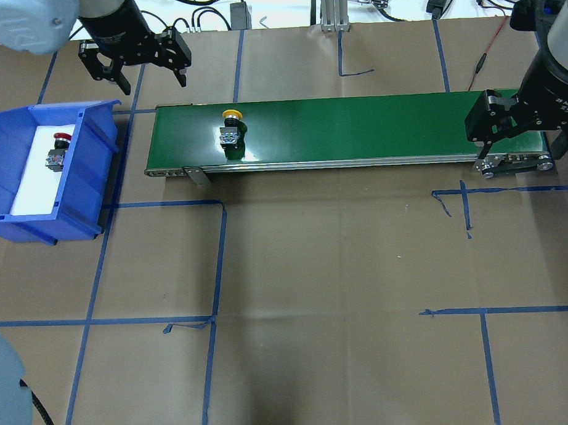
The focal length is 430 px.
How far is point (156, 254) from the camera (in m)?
0.861
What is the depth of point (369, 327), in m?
0.776
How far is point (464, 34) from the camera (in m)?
1.044
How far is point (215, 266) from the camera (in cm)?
83.9
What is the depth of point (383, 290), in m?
0.802
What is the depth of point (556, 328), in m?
0.760
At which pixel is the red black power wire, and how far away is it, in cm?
(480, 63), 100.3 cm
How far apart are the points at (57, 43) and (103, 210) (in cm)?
54.4
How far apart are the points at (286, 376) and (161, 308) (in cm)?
26.6
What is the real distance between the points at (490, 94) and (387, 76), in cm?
58.9
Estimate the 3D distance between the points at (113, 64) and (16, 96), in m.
0.615
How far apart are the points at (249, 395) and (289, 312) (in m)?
0.155
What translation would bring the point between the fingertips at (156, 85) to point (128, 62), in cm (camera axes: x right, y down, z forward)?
-1.4, -1.7, -6.6
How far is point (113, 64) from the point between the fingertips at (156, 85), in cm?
8.1
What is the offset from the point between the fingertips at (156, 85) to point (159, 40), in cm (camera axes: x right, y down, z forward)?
4.1, -4.2, -8.7
